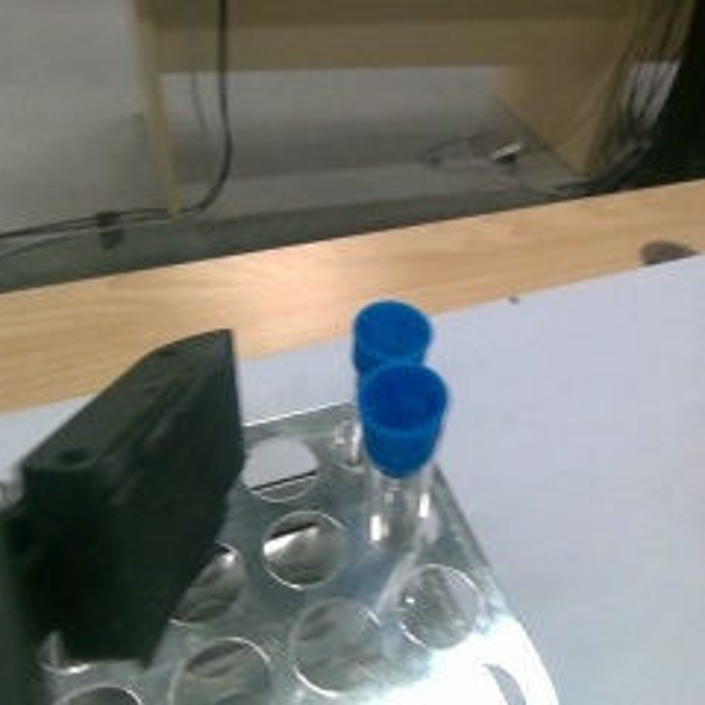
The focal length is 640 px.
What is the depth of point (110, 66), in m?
2.053
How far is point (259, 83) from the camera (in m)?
2.082
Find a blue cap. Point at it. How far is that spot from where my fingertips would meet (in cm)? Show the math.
Where the fingertips would meet: at (493, 363), depth ≈ 11.2 cm
Blue cap: at (400, 400), depth ≈ 11.8 cm
Ahead = object depth − fingertip depth = 11.8 − 11.2 = 0.6 cm
Right of the fingertips ≈ -1.6 cm
Down from the fingertips ≈ 0.7 cm
Total distance = √(ahead² + right² + down²) = √(0.6² + (-1.6)² + 0.7²) = 1.8 cm
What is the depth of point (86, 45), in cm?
213.9
